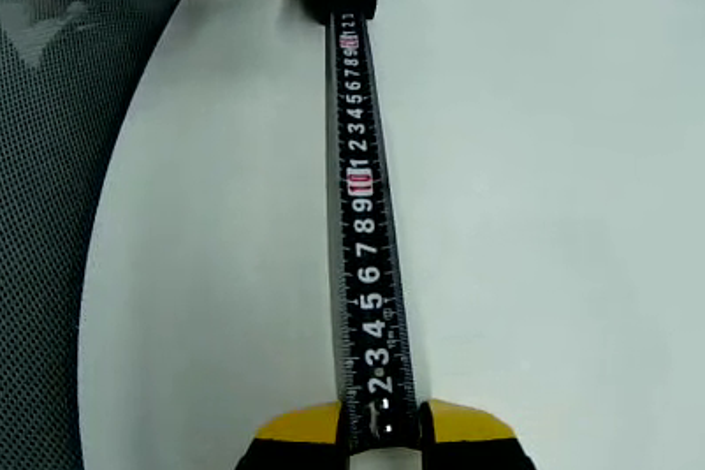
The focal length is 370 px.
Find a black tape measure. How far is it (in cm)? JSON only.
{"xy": [371, 335], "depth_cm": 11.9}
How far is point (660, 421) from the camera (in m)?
0.12
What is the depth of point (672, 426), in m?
0.11
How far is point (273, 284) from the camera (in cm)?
14.7
